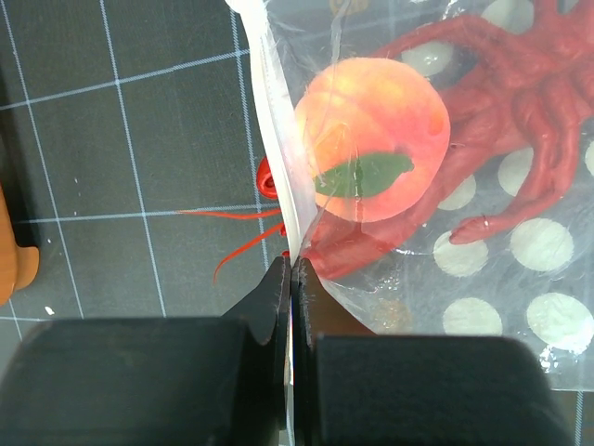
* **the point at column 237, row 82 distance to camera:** 10.1 inches
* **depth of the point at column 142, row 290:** 13.0 inches
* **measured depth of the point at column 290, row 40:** 9.2 inches
